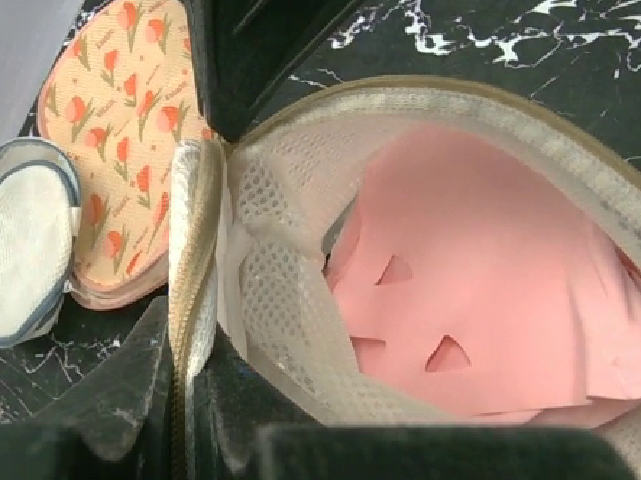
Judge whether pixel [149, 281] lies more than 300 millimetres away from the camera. yes
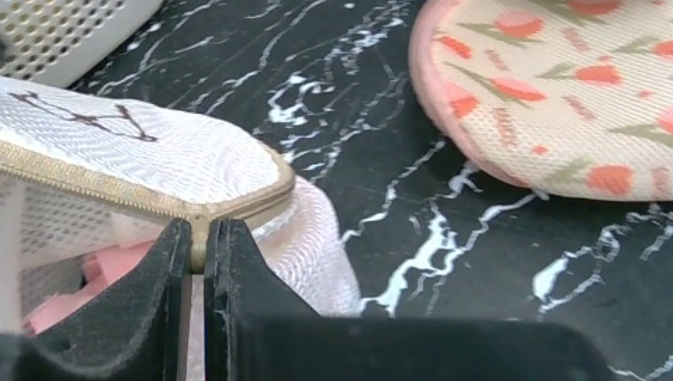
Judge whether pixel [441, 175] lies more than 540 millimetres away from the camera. no
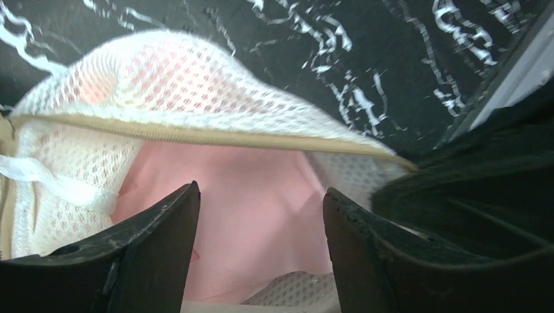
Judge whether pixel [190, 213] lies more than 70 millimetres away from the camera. yes
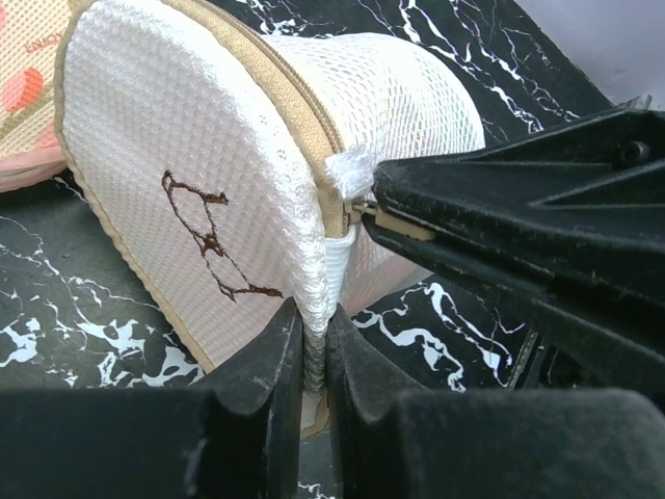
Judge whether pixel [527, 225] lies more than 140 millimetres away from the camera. no
